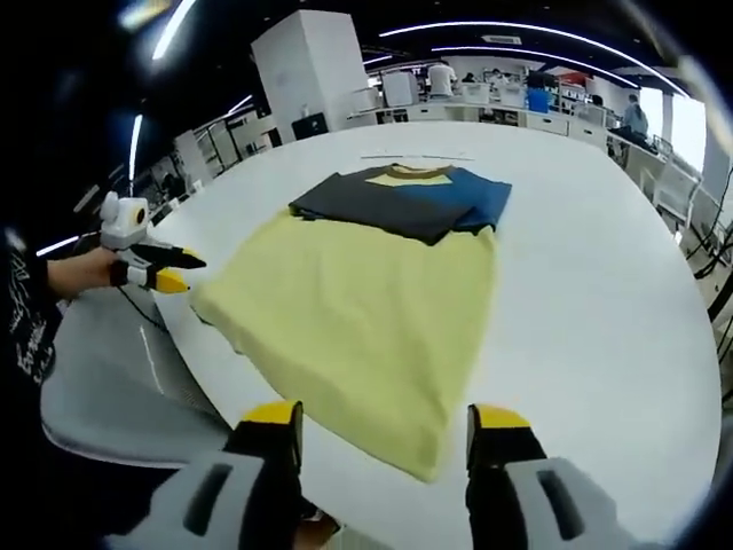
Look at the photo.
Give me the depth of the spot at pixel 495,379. About 139 mm.
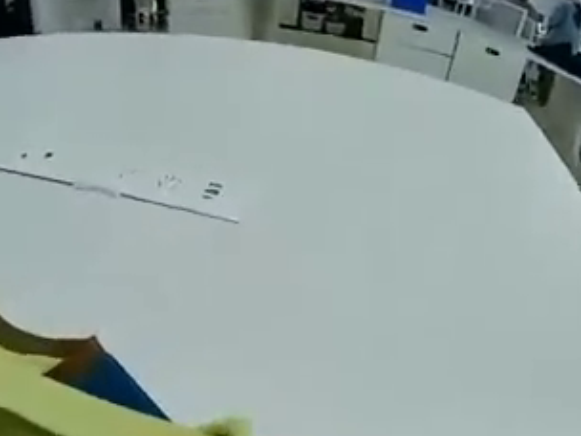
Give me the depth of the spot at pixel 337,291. About 285 mm.
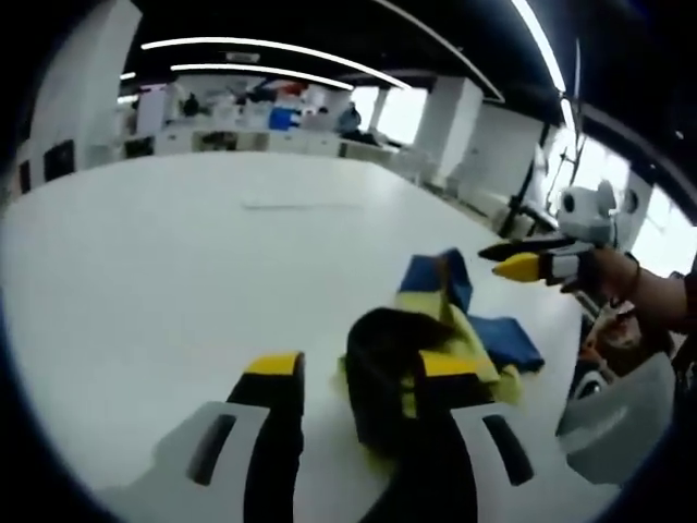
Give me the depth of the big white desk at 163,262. About 218 mm.
